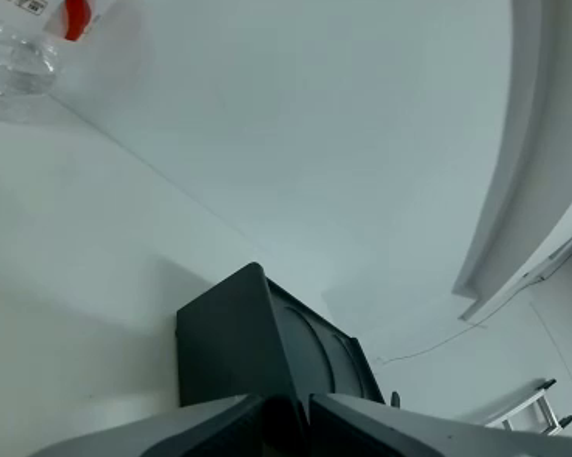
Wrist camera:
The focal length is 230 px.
Question: I want the depth gap: how far behind the spot at pixel 216,364 is the spot at pixel 304,118?
Answer: 15.9 centimeters farther.

Question: is the spot at pixel 434,135 nearer to camera compared to the spot at pixel 75,388
Answer: no

Question: Is the spot at pixel 165,96 nearer the camera than the spot at pixel 304,79 is?
Answer: yes

Question: Measure how far the spot at pixel 165,96 and the spot at pixel 216,364 are from each other.
Answer: Around 23.6 centimeters.

Question: Is the separation between the spot at pixel 281,72 and the camera under 40 centimeters?
Answer: yes

